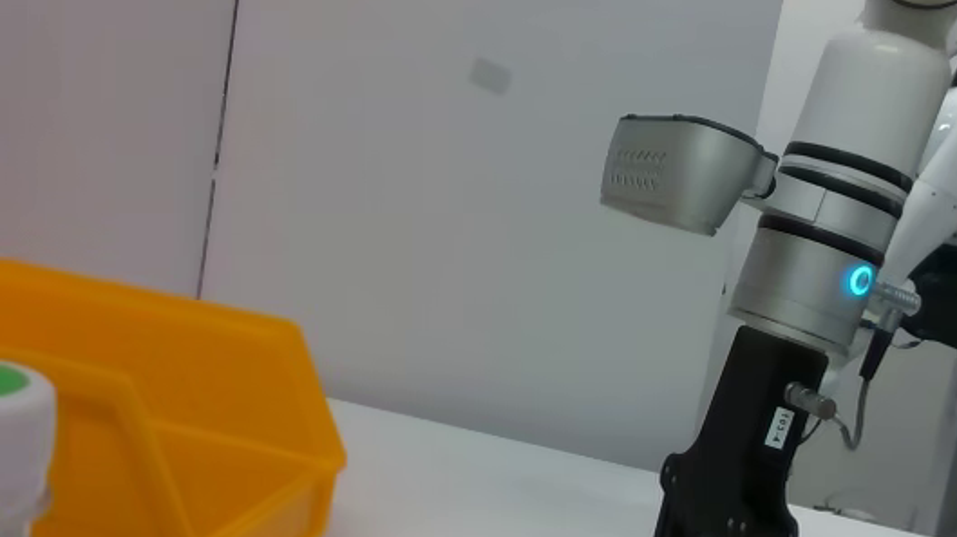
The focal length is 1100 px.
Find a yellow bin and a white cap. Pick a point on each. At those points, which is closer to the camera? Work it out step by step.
Yellow bin: at (199, 461), depth ≈ 51.6 cm
White cap: at (26, 391), depth ≈ 16.7 cm
Compare the depths: 16.7 < 51.6
Closer: white cap
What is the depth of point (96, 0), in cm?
80.1
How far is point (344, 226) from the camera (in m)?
0.85
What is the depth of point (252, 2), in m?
0.83
